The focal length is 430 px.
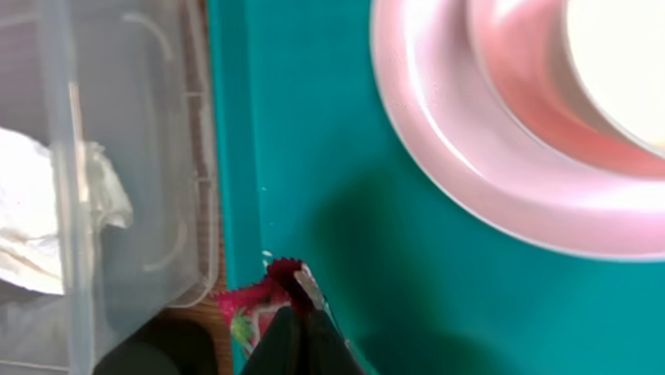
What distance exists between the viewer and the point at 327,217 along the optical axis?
220mm

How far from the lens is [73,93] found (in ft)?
0.440

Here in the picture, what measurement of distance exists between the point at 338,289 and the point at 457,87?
4.49 inches

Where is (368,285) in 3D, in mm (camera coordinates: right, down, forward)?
(18, 49, 219)

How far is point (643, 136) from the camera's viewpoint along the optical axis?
7.03 inches

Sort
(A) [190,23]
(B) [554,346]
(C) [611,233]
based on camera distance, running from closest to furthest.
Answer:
(C) [611,233] < (B) [554,346] < (A) [190,23]

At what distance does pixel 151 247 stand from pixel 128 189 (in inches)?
1.40

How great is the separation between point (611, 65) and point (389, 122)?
3.65 inches

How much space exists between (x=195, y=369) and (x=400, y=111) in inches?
6.69

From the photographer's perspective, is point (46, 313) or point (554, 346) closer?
point (554, 346)

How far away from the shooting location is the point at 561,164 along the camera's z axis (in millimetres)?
185

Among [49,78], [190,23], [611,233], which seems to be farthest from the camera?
[190,23]

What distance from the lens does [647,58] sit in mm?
178

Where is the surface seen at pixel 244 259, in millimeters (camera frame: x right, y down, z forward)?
(-47, 38, 225)

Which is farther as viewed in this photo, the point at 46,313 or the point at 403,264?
the point at 46,313

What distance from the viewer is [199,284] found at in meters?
0.236

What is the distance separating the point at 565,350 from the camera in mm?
201

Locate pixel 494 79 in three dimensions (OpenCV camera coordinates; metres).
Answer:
(0.069, -0.046, 0.187)

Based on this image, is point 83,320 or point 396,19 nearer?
point 83,320

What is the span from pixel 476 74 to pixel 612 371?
0.144 m

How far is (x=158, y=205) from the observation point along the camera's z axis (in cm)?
23.8

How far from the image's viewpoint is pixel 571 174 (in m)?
0.184

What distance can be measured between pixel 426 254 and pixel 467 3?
0.115 meters
